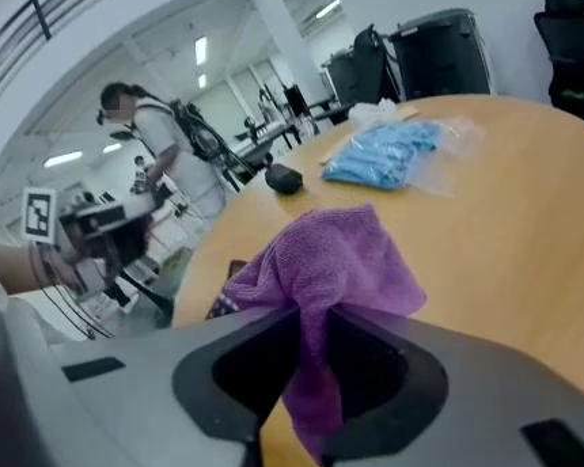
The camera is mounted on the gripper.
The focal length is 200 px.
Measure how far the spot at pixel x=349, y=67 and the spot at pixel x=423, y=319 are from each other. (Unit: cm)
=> approximately 195.9 centimeters
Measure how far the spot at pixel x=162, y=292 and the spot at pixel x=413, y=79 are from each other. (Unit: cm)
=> approximately 298.4 centimeters
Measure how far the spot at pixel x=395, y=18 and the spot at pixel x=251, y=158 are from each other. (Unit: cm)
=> approximately 216.7 centimeters
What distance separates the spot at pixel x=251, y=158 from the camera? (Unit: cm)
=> approximately 221.4 centimeters
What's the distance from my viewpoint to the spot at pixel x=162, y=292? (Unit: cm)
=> approximately 202.3 centimeters
